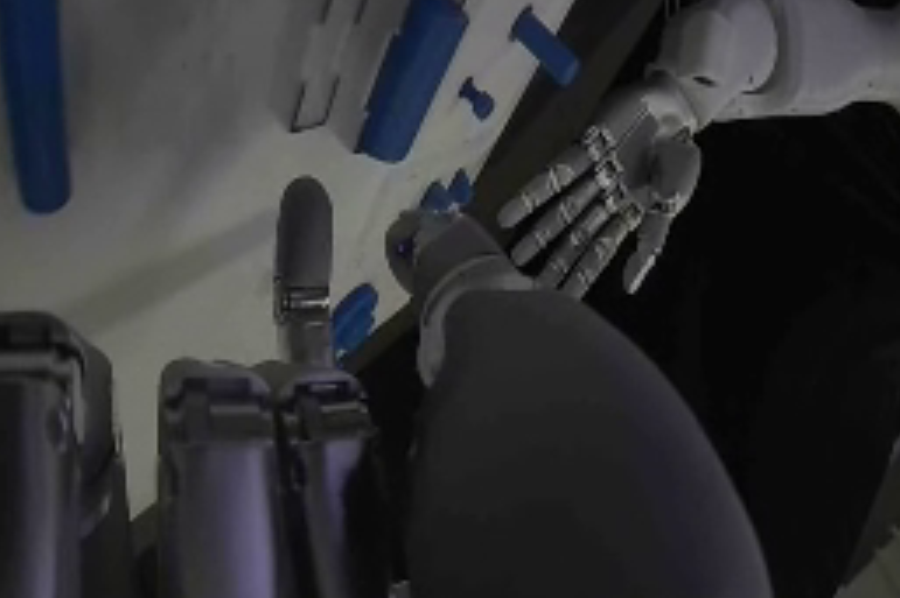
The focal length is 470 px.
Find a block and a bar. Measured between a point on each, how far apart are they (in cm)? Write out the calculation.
Block: pixel (407, 71), depth: about 17.8 cm
Bar: pixel (29, 82), depth: about 7.9 cm
Gap across the image: about 9.2 cm
Depth gap = 17.8 - 7.9 = 9.9 cm
Distance = sqrt(gap across the image^2 + depth gap^2) = sqrt(9.2^2 + 9.9^2) = 13.5 cm
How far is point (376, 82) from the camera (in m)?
0.191
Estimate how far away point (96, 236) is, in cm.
13.9
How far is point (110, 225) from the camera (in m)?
0.142
